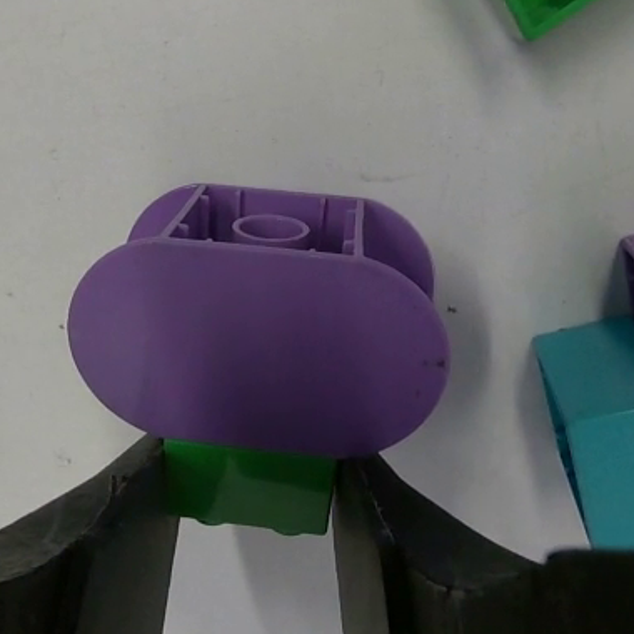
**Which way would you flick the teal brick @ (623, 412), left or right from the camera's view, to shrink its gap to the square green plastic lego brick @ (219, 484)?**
left

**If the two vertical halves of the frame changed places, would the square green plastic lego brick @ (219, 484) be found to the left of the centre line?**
no

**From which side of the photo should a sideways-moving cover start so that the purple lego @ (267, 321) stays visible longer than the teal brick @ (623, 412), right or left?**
right

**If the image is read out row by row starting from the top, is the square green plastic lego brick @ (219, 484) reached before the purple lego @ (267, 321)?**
no

